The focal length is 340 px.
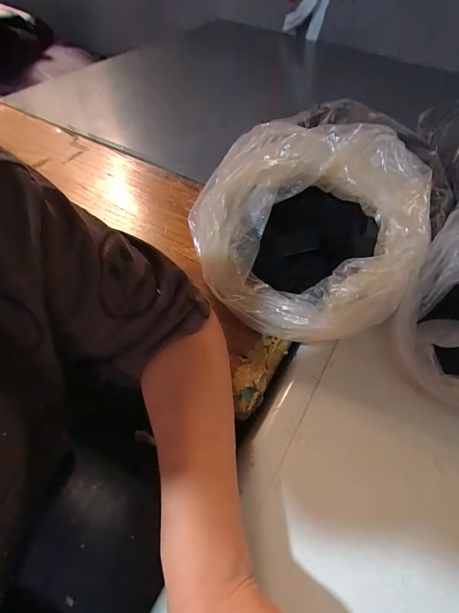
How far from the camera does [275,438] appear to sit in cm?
34.0

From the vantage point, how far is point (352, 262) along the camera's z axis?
14.76 inches

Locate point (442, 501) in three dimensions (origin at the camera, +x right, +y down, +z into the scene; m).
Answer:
(0.201, 0.184, 0.317)

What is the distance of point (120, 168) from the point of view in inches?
24.01

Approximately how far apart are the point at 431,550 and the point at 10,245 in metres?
0.401

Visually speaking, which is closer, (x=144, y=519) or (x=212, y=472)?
(x=212, y=472)

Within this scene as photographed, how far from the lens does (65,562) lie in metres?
0.345

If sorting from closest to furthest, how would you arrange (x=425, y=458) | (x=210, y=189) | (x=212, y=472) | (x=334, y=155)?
(x=212, y=472) < (x=425, y=458) < (x=334, y=155) < (x=210, y=189)

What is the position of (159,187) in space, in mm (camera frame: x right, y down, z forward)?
(-121, -203, 577)

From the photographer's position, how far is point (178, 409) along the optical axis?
28.5 cm

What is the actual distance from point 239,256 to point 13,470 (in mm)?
305

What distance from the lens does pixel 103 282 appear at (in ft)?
0.812

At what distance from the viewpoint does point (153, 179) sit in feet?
1.949

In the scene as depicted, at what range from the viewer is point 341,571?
0.911ft

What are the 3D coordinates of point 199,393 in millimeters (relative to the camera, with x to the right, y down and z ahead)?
(-26, 74, 289)

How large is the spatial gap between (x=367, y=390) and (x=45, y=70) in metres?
1.559

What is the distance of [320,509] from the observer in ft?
0.997

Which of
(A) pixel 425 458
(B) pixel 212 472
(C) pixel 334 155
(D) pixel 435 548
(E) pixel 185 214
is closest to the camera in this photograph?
(B) pixel 212 472

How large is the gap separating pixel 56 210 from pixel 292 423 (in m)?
0.288

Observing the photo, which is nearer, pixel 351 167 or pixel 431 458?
pixel 431 458

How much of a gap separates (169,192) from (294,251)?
0.254 meters

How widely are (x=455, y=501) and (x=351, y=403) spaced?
12.3 centimetres
